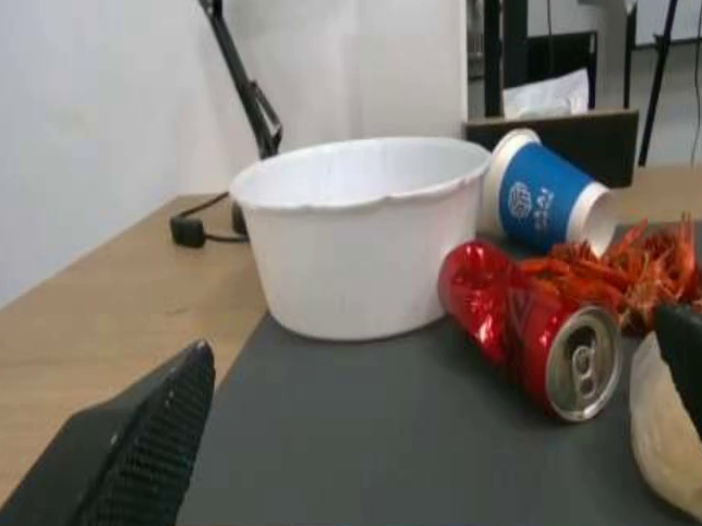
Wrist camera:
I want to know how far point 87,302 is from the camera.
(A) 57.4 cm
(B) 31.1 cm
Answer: A
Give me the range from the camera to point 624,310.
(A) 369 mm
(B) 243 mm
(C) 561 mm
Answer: A
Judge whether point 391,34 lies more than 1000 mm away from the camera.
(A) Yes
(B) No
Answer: B
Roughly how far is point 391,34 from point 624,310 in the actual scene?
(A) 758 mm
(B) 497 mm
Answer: B
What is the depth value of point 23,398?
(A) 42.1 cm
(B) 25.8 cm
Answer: A
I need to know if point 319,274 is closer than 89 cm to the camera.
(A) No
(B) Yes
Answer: B
